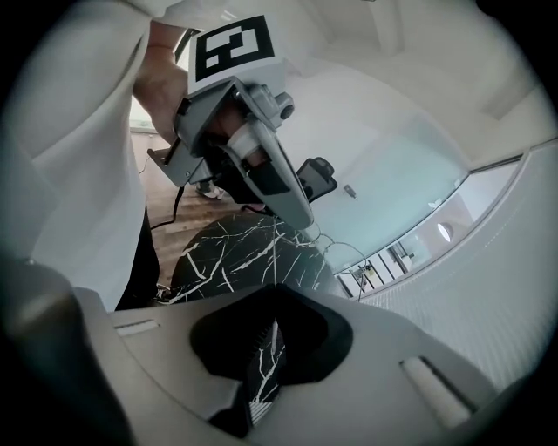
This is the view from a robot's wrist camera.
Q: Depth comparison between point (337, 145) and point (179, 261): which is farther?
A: point (337, 145)
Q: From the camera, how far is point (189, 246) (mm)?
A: 397 mm
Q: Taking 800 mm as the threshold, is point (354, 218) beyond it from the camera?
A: yep
